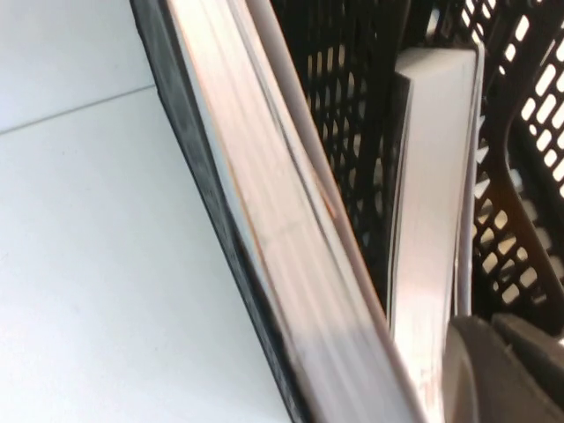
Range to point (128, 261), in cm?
41.3
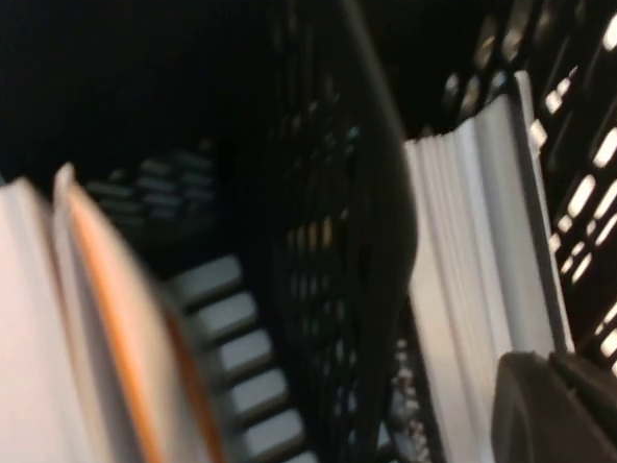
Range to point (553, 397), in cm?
9.4
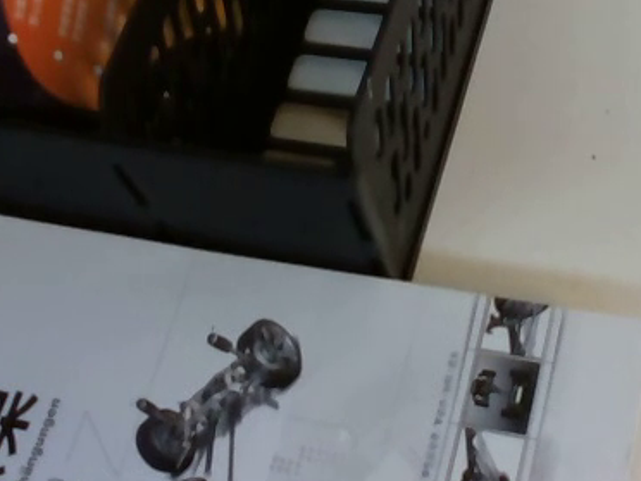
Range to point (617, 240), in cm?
38.4
